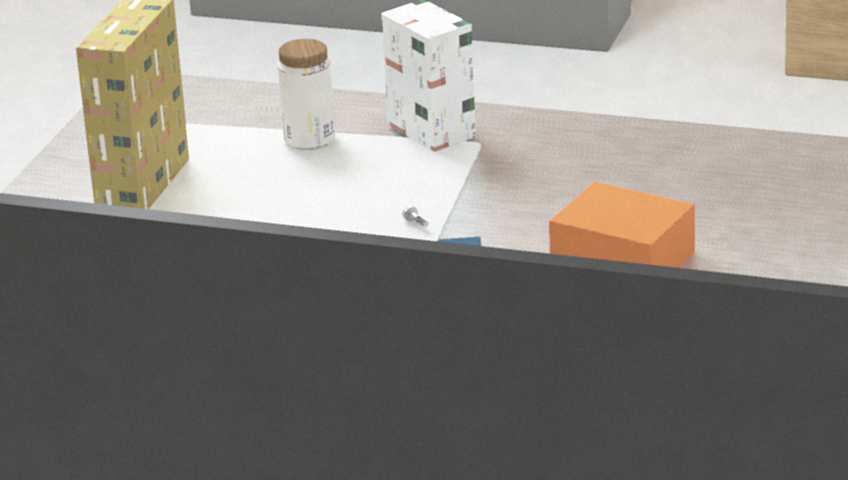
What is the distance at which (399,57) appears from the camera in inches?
130.07

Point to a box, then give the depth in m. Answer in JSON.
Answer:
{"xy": [429, 75], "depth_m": 3.259}

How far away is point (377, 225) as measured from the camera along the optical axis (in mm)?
3147

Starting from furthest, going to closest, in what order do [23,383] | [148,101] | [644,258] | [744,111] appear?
[744,111] → [148,101] → [644,258] → [23,383]

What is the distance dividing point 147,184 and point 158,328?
1.953ft

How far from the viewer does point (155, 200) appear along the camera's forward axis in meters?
3.23

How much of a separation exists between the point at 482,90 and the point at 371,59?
262mm

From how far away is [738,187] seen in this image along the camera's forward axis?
3.19 metres

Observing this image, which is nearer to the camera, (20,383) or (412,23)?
(20,383)

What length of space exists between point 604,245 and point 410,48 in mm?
434

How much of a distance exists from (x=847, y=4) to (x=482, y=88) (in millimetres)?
685

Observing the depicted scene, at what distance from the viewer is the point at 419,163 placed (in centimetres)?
328.2

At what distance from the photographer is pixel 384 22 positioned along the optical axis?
330.7cm

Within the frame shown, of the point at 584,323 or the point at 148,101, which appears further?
the point at 148,101

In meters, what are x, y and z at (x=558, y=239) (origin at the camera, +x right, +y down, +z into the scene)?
(0.151, -0.001, 3.016)

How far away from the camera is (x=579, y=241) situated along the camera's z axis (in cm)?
300.1

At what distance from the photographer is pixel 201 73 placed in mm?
5114

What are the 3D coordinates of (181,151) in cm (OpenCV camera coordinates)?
(-29.6, -10.8, 329.2)
